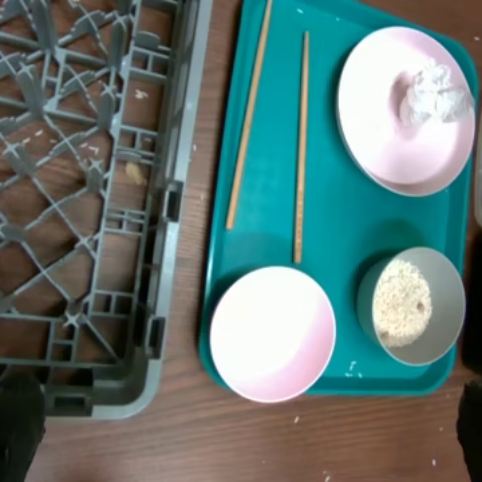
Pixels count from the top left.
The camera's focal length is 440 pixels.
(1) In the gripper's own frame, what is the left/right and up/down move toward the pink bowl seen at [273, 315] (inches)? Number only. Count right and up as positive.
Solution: 0.8, -6.8
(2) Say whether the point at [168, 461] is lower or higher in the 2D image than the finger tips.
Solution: lower
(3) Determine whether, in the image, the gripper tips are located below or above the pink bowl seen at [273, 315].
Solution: below
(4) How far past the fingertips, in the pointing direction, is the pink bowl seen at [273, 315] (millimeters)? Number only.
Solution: 270
